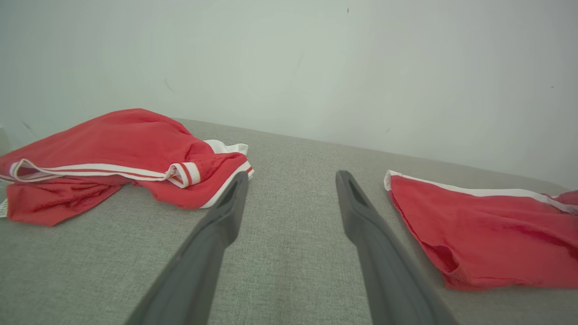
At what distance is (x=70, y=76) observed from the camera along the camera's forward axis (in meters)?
0.552

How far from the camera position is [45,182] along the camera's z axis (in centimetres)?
21.0

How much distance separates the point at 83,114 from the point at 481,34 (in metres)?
1.055

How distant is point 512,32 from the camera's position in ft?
1.534

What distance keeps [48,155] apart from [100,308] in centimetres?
19.8

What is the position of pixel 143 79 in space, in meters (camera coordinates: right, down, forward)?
(-0.376, -0.243, 0.553)

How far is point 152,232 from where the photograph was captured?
20.4 centimetres

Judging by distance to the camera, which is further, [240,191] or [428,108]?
[428,108]

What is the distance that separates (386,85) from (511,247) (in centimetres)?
43.1

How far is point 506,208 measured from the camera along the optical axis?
282mm

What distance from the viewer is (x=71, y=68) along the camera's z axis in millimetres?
542

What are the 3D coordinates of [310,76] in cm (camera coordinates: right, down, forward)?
(5.3, -23.8, 53.9)

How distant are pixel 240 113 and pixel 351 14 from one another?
1.152ft

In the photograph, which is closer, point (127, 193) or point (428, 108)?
point (127, 193)

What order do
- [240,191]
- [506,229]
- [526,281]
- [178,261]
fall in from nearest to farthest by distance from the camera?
1. [178,261]
2. [240,191]
3. [526,281]
4. [506,229]

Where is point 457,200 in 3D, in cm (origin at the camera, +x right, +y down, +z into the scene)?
(23.1, 3.8, 29.3)

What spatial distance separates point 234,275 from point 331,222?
11.5 cm

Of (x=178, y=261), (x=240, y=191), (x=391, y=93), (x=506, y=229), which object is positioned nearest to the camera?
(x=178, y=261)

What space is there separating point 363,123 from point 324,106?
117 mm

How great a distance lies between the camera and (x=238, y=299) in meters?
0.169

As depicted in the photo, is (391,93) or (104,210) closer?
(104,210)

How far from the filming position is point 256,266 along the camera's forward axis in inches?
7.52

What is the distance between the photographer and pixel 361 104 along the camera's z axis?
567 mm
